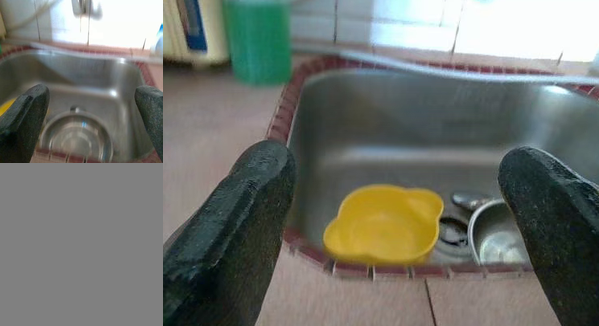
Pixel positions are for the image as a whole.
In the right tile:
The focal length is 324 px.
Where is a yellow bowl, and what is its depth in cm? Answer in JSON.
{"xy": [381, 225], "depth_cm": 36.8}
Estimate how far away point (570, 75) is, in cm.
48.1
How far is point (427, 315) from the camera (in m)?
0.145
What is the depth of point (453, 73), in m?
0.443
